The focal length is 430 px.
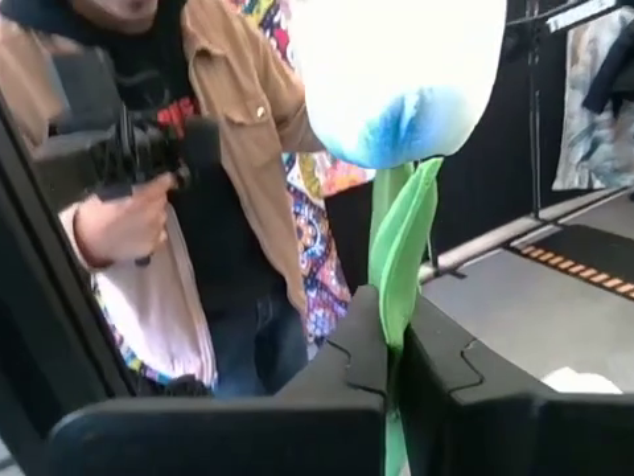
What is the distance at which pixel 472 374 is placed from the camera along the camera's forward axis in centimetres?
6.2

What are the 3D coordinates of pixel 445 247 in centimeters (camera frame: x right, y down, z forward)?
(76.6, 5.8, 252.0)

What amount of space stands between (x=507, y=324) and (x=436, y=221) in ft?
2.413

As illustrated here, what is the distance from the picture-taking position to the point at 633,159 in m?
2.810

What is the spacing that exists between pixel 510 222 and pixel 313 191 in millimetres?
1560

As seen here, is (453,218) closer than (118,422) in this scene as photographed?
No

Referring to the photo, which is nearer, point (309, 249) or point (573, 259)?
point (309, 249)

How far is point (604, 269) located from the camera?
6.925ft

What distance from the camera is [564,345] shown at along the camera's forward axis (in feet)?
5.518

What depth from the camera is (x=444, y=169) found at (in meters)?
2.310

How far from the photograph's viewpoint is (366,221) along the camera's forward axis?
2073 mm

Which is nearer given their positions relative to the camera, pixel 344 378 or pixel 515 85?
pixel 344 378

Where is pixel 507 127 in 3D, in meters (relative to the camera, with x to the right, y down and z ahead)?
(1.098, -0.634, 2.412)

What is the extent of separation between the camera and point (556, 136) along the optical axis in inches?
103.00

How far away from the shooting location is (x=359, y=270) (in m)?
2.161

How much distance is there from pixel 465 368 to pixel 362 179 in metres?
1.912
